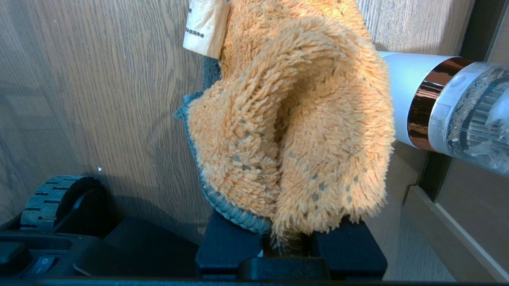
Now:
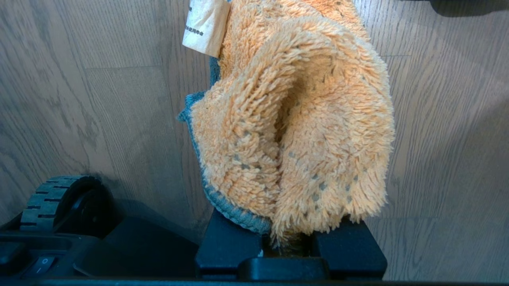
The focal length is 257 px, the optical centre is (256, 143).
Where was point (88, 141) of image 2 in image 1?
[13, 184]
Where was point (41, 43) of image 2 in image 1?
out of view
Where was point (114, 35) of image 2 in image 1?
[24, 102]
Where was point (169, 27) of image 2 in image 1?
[70, 98]
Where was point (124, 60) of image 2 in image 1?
[36, 122]
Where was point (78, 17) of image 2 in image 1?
out of view
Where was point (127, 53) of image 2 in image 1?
[37, 116]
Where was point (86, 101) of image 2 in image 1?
[7, 153]
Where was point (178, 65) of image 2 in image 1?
[82, 127]
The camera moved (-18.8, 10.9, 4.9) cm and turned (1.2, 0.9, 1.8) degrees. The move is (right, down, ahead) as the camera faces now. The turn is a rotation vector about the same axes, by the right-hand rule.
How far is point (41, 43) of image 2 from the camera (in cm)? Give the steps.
Match in image 1: out of view, so can't triangulate
Estimated depth: about 36.9 cm
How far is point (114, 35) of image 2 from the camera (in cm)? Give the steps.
Match in image 1: (24, 102)
Lens distortion: small
Without the rotation = (24, 102) rotated by (-1.2, -0.9, -1.8) degrees = (16, 114)
Shift in x = 16 - 114 = -98 px
Pixels from centre = 16 - 256 = -240 px
Depth = (focal length * move right - pixels from centre * move ahead) / shift = (257 * (-18.8) - (-240) * 4.9) / (-98) = (-4831.6 - (-1176)) / (-98) = -3655.6 / (-98) = 37.3 cm
